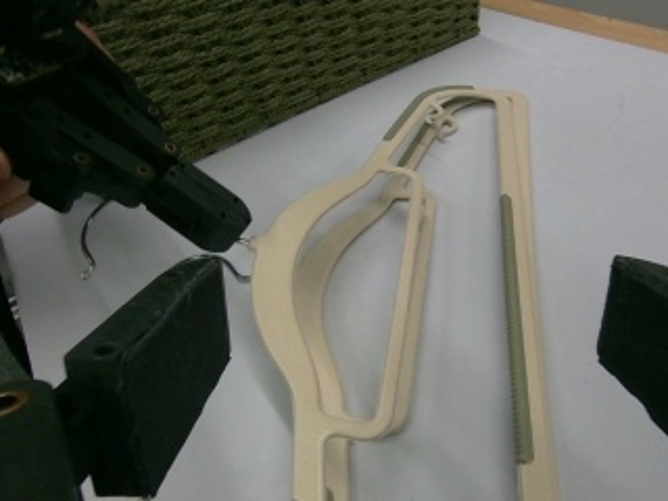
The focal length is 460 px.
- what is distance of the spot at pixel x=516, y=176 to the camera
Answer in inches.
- 10.8 inches.
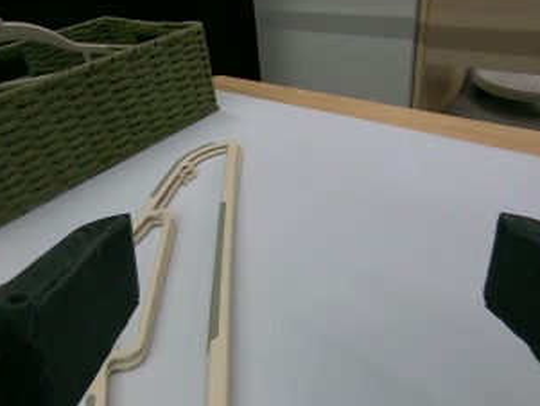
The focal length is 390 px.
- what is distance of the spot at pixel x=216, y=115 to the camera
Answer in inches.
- 22.1 inches.
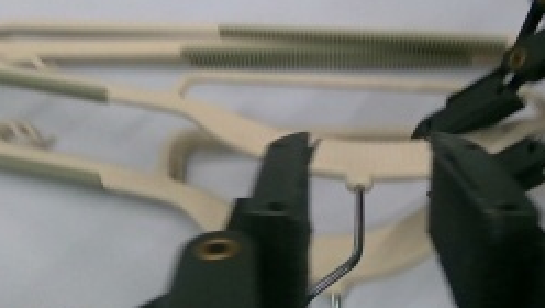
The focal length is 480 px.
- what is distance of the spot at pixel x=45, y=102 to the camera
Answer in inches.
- 10.0 inches.
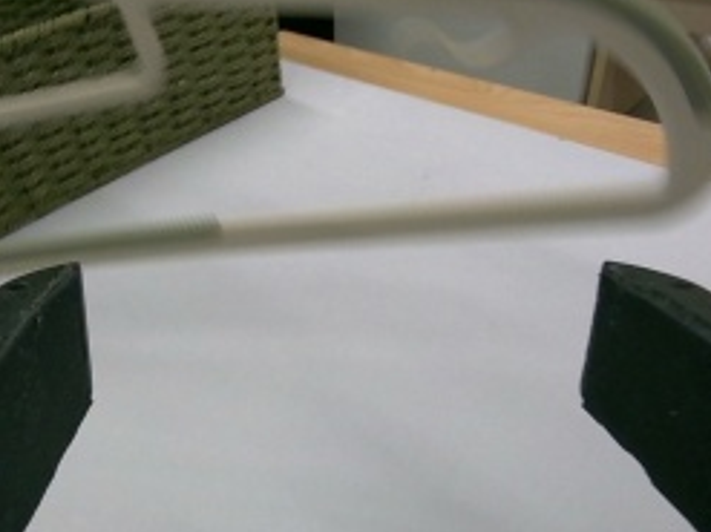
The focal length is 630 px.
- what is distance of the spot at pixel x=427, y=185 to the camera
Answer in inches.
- 16.6 inches.
